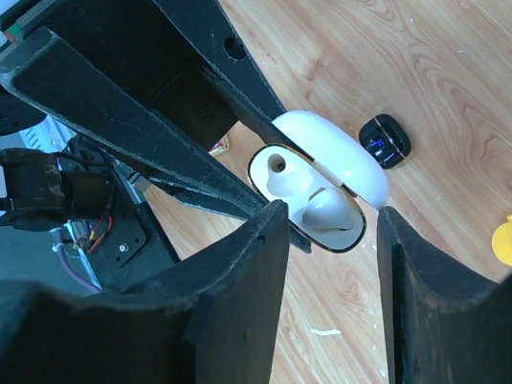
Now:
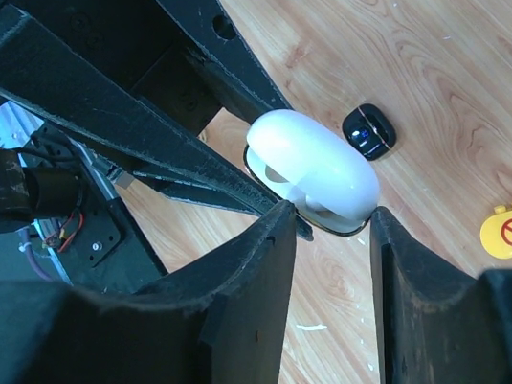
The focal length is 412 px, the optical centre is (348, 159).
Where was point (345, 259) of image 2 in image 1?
[358, 264]
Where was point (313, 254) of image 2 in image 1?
[328, 259]
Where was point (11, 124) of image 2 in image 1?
[51, 132]
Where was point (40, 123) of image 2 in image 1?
[76, 130]
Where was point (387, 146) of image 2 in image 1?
[402, 155]
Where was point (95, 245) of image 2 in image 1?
[122, 247]
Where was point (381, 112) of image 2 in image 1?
[396, 122]
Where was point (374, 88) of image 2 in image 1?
[390, 99]
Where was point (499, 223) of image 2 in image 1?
[510, 231]
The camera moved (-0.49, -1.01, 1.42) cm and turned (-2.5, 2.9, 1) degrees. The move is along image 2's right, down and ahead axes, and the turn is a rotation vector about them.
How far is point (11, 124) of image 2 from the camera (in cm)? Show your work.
Match in image 1: (51, 132)
Lens distortion: small
Without the rotation = (51, 132) rotated by (2.5, -2.9, -1) degrees = (16, 118)
Parallax in y = 118 - 124 = -6 px, too small to triangulate
Estimated depth ≈ 56.7 cm
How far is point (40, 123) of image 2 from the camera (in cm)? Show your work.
Match in image 1: (76, 130)
Lens distortion: small
Without the rotation = (76, 130) rotated by (2.5, -2.9, -1) degrees = (43, 116)
Parallax in y = 116 - 123 = -7 px, too small to triangulate
Estimated depth ≈ 55.0 cm
